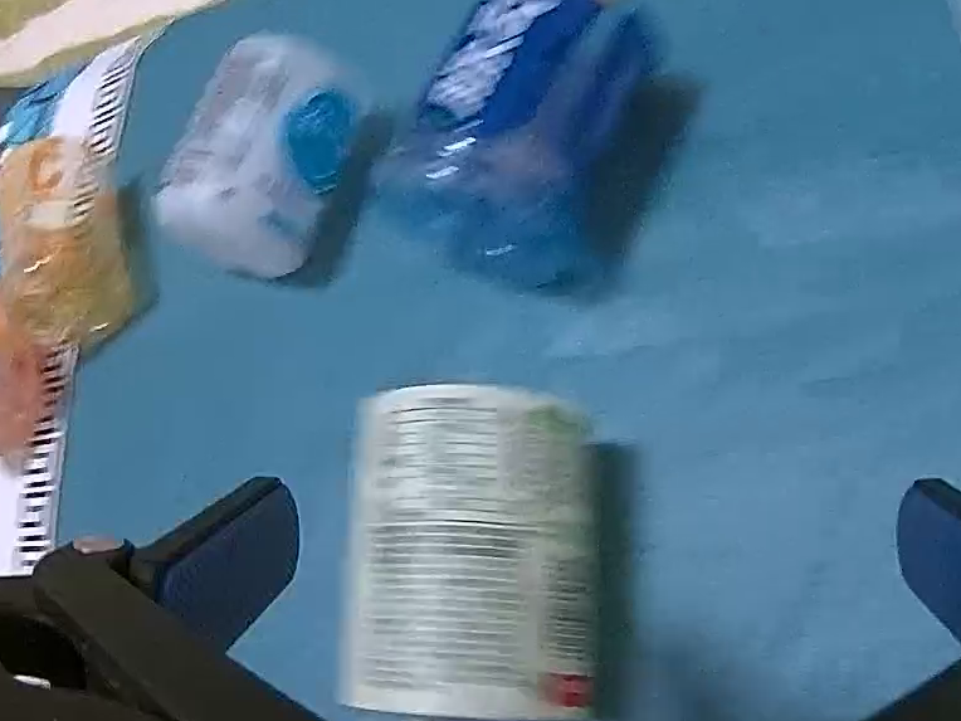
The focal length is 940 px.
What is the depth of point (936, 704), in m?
0.063
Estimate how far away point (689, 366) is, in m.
0.272
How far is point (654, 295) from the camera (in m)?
0.285
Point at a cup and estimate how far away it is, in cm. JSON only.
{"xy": [476, 550], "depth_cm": 21.2}
